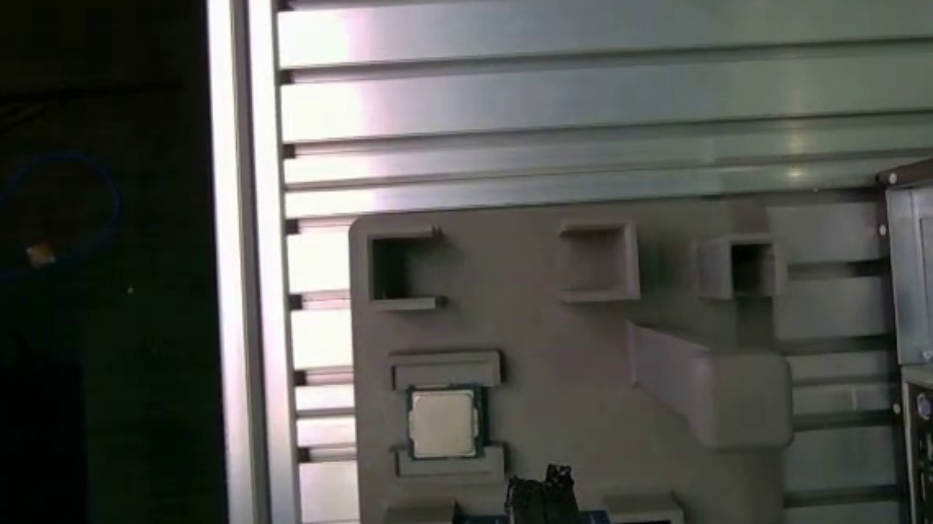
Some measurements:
Edge to edge, the cpu spans 0.038 m.
The scene depth at the cpu is 0.319 m.
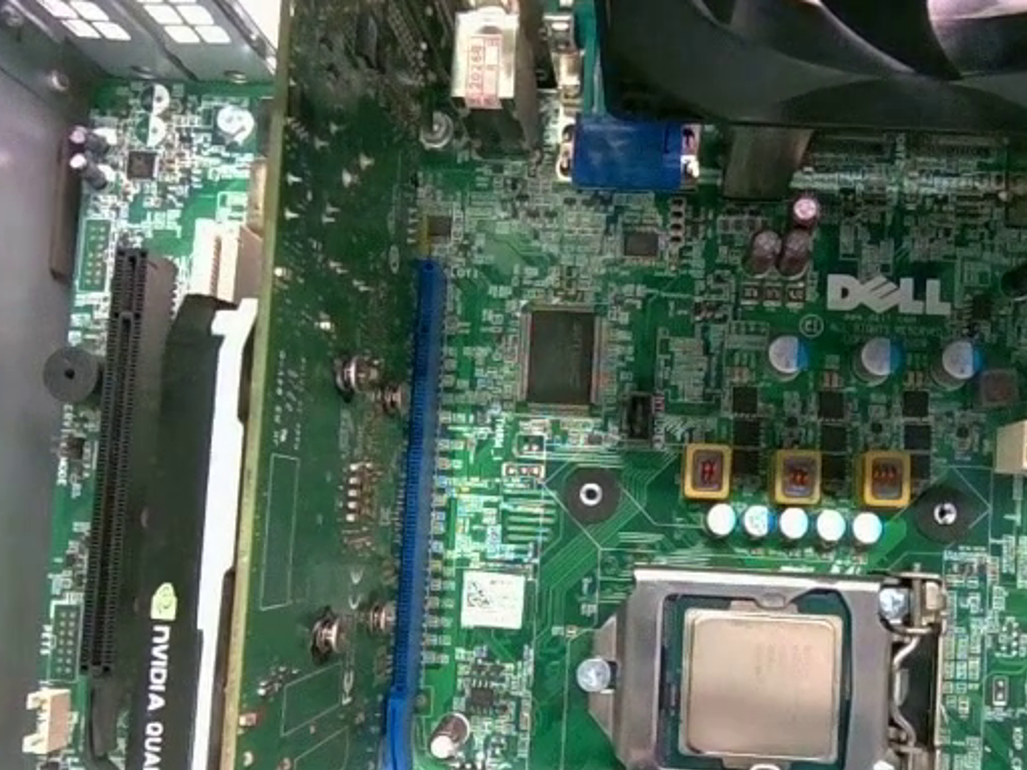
The scene depth at the cpu is 0.162 m.
